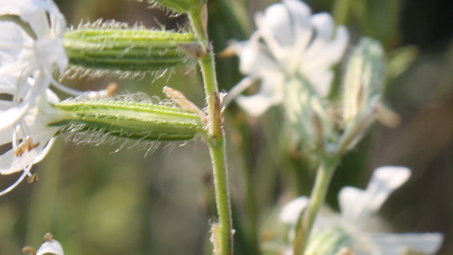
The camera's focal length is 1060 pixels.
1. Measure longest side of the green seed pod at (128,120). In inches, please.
0.5 inches
